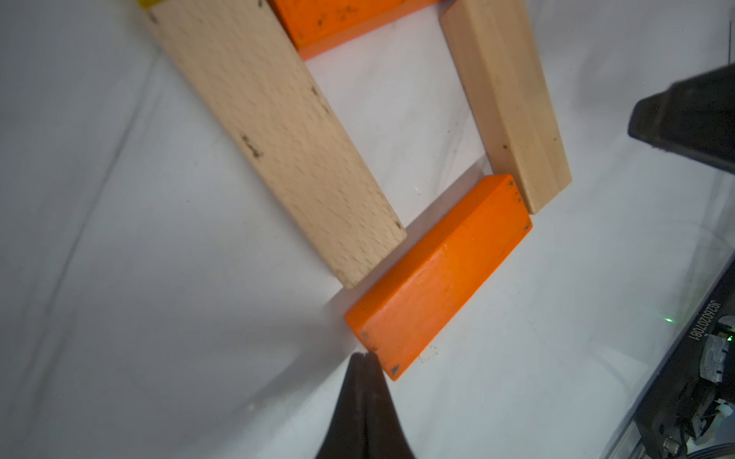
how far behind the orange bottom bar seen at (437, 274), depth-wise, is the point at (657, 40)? 59 millimetres
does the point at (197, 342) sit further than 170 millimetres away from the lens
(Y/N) N
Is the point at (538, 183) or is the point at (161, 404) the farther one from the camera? The point at (538, 183)
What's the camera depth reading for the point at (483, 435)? 139 millimetres
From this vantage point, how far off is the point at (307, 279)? 95 millimetres
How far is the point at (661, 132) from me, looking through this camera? 109 millimetres
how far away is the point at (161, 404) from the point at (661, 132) 213 millimetres
